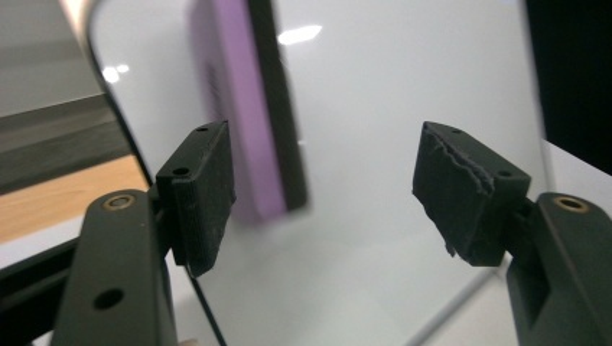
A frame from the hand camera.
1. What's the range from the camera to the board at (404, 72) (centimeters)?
24.6 centimeters
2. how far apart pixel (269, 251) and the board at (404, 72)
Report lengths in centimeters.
17.1 centimeters
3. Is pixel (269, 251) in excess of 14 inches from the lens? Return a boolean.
false
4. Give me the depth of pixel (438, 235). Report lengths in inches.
10.5 inches
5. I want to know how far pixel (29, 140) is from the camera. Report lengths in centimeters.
123.5 centimeters
